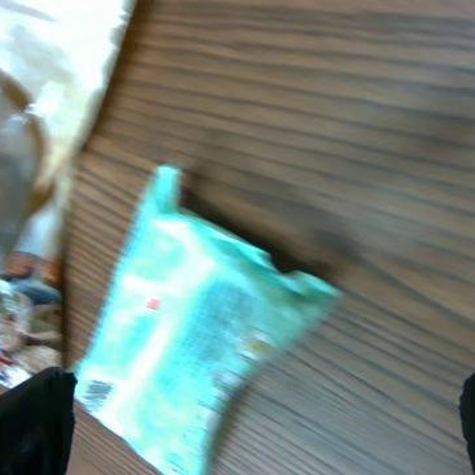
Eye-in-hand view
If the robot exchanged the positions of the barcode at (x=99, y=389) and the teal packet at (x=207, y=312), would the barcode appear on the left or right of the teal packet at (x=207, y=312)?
Right.
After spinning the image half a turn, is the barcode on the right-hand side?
Yes.
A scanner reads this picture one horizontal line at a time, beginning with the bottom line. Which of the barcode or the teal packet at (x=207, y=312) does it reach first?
The barcode.
